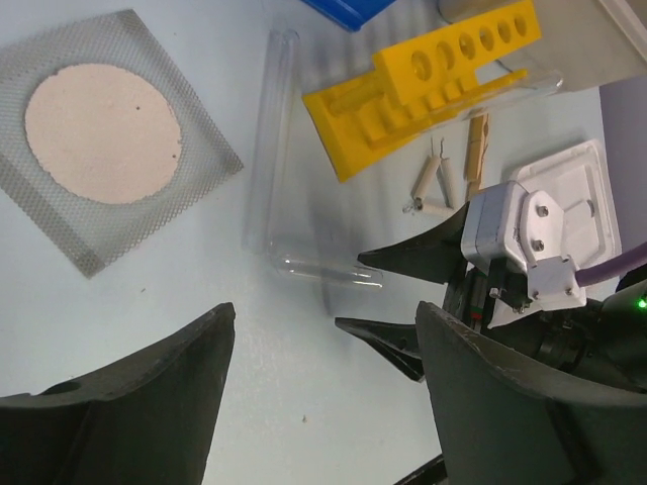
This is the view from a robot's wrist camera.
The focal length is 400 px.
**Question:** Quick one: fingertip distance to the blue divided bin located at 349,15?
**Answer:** Something like 29.2cm.

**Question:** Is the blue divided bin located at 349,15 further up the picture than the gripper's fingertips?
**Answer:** Yes.

